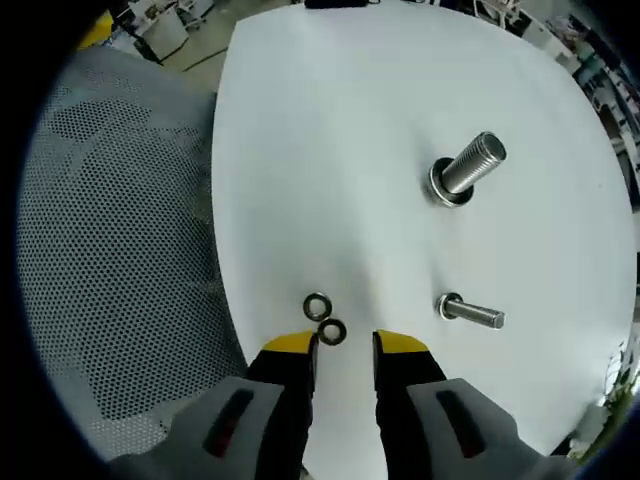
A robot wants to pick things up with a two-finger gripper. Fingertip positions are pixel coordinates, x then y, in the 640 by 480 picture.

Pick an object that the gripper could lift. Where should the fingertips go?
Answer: [[461, 336], [479, 287]]

